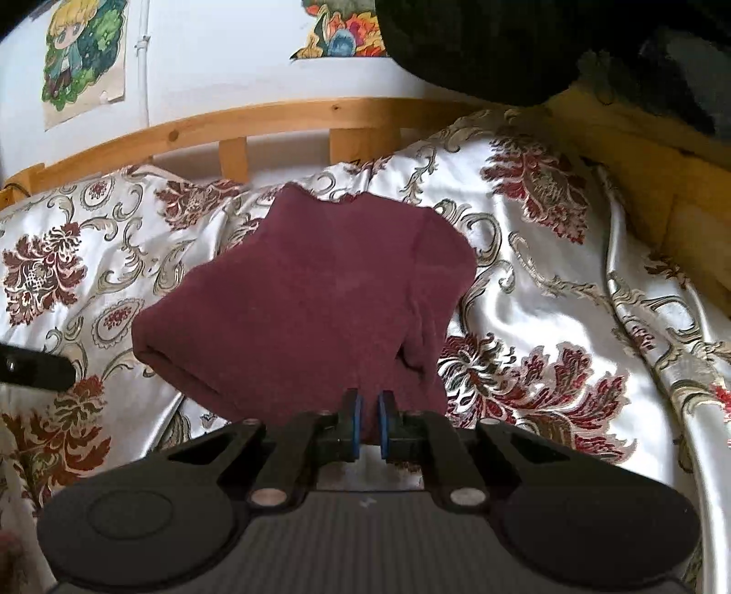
Give me the range from the camera to point (458, 368). (in cm) Leave out the unit. -> 23.5
how far is point (287, 248) from point (639, 331) in real life
(in cm) Leave out the unit. -> 29.0
between point (160, 354) and point (296, 191) which is further from camera -> point (296, 191)
